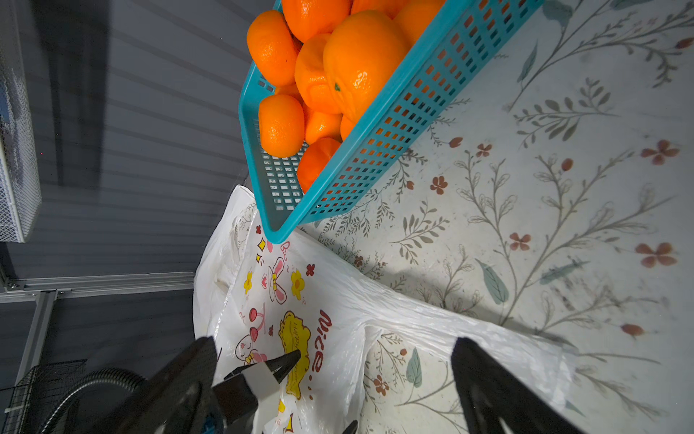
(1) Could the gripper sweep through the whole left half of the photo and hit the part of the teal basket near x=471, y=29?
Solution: No.
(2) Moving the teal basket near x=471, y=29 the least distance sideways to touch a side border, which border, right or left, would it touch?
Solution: Right.
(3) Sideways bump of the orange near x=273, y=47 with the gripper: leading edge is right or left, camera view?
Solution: Left.
